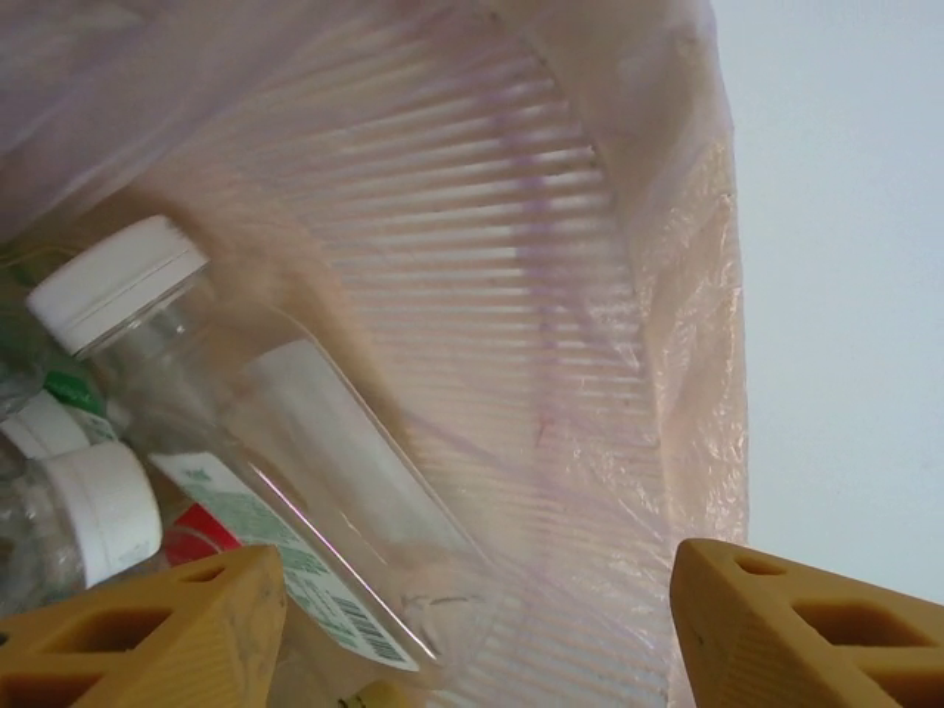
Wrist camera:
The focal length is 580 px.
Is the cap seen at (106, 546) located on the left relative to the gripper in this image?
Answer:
yes
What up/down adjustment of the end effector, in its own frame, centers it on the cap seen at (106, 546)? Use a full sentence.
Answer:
The up/down offset of the cap seen at (106, 546) from the tool axis, in gripper coordinates, is 0.8 inches down.
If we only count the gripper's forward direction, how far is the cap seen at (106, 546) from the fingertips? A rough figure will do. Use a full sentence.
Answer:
Measured along the approach axis, the fingertips are short of the cap seen at (106, 546) by 1 inch.
